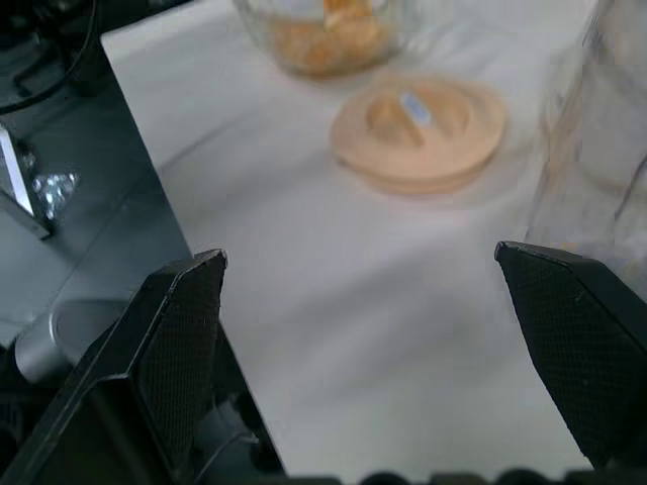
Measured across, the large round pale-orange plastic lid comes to 13.1 cm.
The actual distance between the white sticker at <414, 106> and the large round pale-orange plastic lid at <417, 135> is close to 3.2 cm.
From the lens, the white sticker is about 32.1 cm away.
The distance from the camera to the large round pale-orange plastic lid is 30.5 cm.
